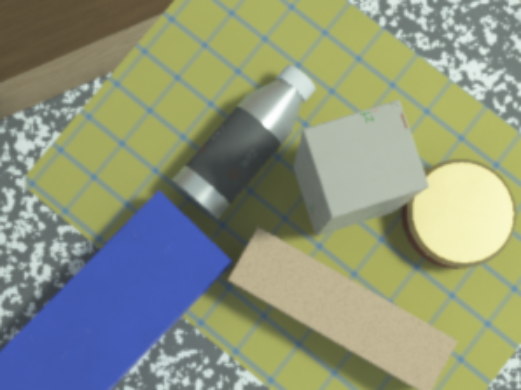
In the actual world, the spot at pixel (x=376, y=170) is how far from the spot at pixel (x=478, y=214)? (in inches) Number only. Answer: 6.1
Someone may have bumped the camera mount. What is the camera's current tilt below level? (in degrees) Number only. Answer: 83
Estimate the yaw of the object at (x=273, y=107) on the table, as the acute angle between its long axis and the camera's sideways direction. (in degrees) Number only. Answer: 49
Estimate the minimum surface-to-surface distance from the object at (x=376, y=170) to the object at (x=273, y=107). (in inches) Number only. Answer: 0.7
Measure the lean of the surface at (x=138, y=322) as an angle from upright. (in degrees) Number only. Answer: 90
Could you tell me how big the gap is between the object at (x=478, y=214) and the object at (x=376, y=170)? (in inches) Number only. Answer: 0.3
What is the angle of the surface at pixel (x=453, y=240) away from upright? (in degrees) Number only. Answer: 90
